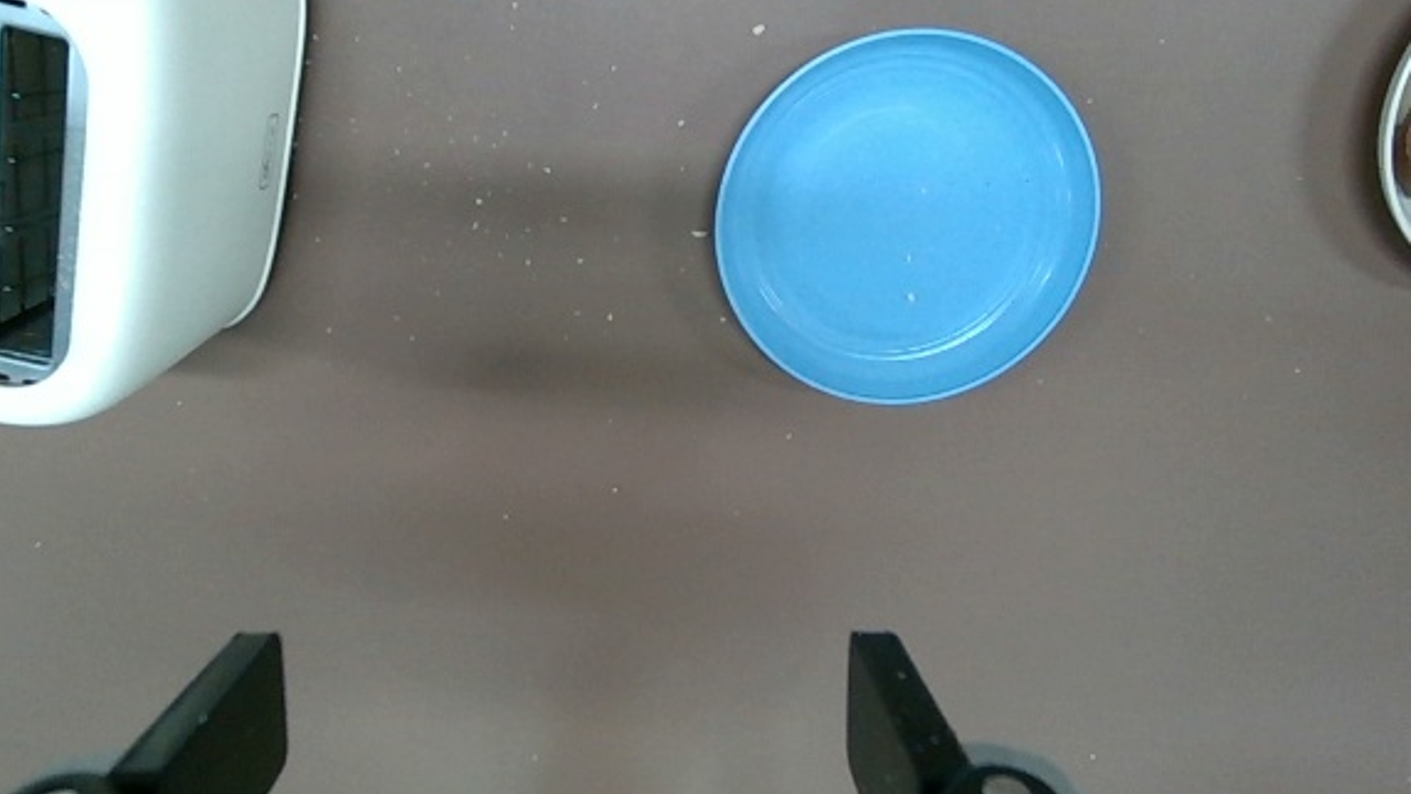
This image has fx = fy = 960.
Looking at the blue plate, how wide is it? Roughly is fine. 20 centimetres
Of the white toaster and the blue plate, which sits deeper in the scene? The blue plate
